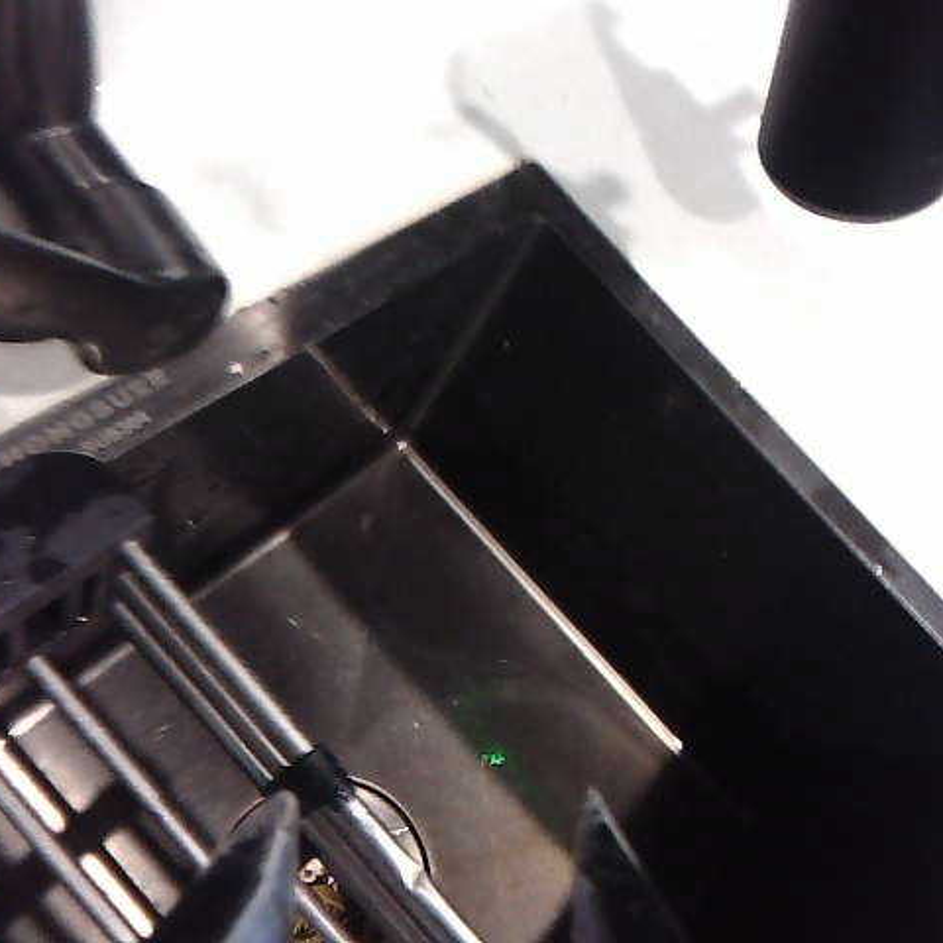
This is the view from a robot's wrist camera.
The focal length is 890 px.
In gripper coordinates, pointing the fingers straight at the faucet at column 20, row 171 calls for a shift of 12.0 centimetres left and 3.6 centimetres up.
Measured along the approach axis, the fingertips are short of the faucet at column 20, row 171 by 17.0 centimetres.
